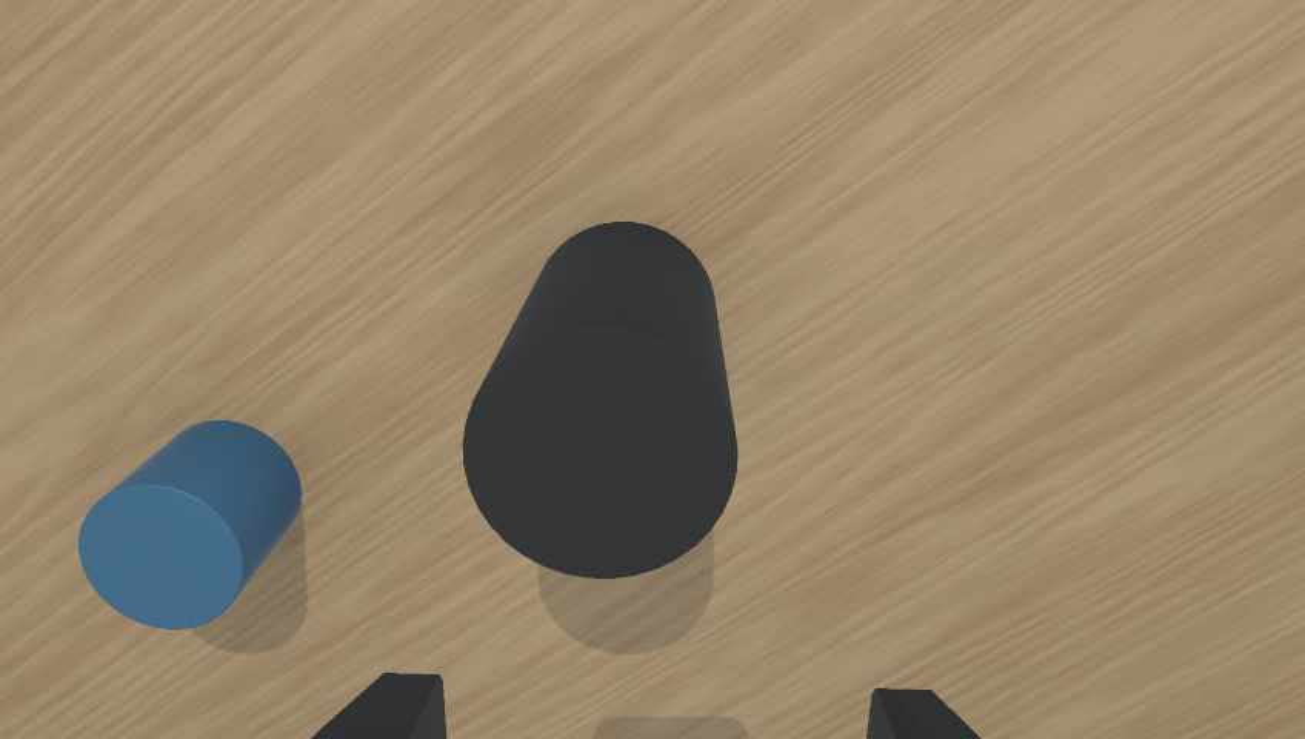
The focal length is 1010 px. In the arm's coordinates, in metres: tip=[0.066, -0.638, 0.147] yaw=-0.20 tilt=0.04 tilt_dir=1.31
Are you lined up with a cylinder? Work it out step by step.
Cylinder: at (607, 410)
Going straight down, the gripper lands at: (662, 438)
Gap right in the image ≈ -0.008 m
Gap up in the image ≈ 0.004 m
Image right, in the arm's axes = (cos(yaw), sin(yaw)) = (cos(-0.20), sin(-0.20)) = (0.980, -0.199)
Image up, in the arm's axes = (-sin(yaw), cos(yaw)) = (0.199, 0.980)
Move = gap right × image right + gap up × image up = -0.008 × (0.980, -0.199) + 0.004 × (0.199, 0.980) = (-0.007, 0.006) m
New position = tip + move = (0.066, -0.638) + (-0.007, 0.006) = (0.059, -0.632) m
Length of the move = √((-0.007)² + 0.006²) = 0.009 m
Lined up (within 0.02 m)? 0.009 < 0.02, so yes
